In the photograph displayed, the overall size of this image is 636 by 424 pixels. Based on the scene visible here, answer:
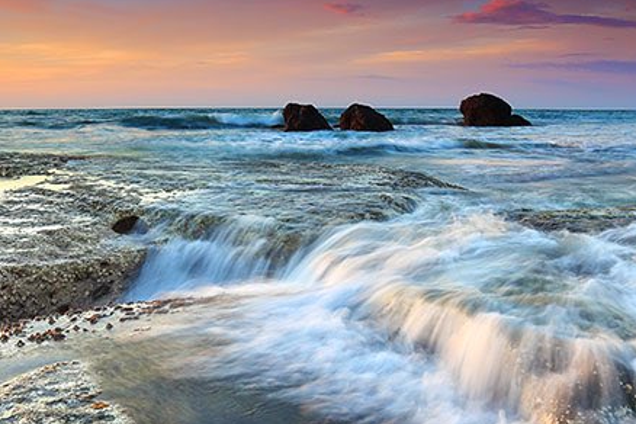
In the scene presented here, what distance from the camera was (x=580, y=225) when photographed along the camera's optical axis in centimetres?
808

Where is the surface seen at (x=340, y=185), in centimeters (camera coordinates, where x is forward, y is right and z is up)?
(1161, 40, 52)

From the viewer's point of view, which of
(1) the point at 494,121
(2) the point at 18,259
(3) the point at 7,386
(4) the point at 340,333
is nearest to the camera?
(3) the point at 7,386

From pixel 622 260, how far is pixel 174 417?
5.02m

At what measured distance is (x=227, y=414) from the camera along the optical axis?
3.39m

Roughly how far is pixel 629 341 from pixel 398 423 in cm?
177

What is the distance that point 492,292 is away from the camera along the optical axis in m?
5.21

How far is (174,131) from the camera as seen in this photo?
3684 cm

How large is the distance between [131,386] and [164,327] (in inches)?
47.4

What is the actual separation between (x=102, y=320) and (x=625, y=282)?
464 cm

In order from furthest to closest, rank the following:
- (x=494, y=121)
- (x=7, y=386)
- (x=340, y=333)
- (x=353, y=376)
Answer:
(x=494, y=121) > (x=340, y=333) > (x=353, y=376) > (x=7, y=386)

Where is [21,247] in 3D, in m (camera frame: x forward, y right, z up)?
(6.21, -3.35, -0.40)

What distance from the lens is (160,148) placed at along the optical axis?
72.0 feet

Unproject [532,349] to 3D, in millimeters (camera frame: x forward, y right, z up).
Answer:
(4027, 1378, -902)

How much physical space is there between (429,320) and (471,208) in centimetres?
522

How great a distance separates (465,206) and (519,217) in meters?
1.09

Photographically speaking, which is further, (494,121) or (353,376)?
(494,121)

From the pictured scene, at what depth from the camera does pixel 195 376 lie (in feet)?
12.5

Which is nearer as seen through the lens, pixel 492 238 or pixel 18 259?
pixel 18 259

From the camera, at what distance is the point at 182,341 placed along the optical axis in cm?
439

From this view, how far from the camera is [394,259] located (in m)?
6.37

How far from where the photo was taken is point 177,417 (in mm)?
3230

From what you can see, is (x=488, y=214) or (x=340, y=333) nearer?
(x=340, y=333)
